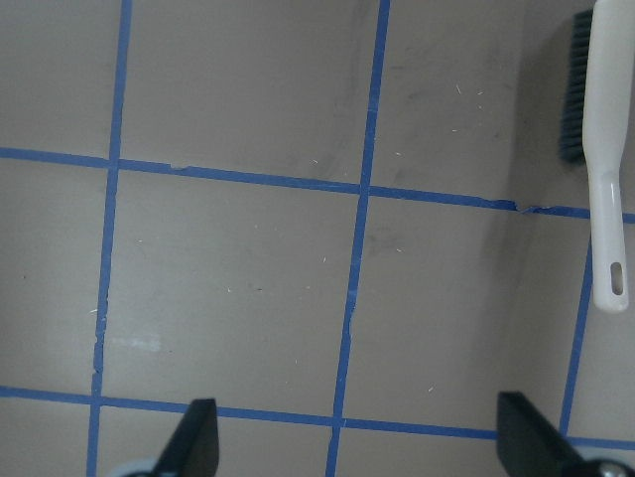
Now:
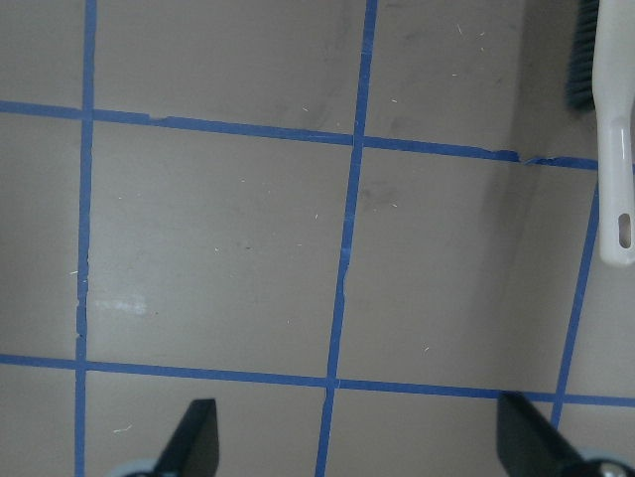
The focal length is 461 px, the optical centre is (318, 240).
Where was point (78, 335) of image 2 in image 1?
[95, 371]
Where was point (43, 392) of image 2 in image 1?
[58, 426]
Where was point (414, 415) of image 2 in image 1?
[418, 456]
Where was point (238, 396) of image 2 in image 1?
[246, 433]
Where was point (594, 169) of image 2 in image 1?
[587, 219]
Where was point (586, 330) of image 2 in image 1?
[586, 373]
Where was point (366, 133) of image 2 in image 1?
[372, 183]
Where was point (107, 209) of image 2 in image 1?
[128, 251]
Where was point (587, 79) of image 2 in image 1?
[578, 135]
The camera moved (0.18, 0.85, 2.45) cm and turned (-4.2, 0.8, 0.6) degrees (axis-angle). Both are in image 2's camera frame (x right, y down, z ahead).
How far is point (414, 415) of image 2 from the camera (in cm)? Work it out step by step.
Same point in image 1: (418, 456)
Lens distortion: small
Corrected for the turn = (418, 456) rotated by (4.2, -0.8, -0.6) degrees = (410, 415)
Disparity in x = 410 - 414 = -4 px, too small to triangulate
Depth by eye ~ 47.2 cm
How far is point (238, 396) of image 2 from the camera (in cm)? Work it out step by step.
Same point in image 1: (246, 433)
Lens distortion: small
Corrected for the turn = (246, 433) rotated by (4.2, -0.8, -0.6) degrees = (243, 396)
Disparity in x = 243 - 238 = 5 px, too small to triangulate
Depth by eye ~ 46.1 cm
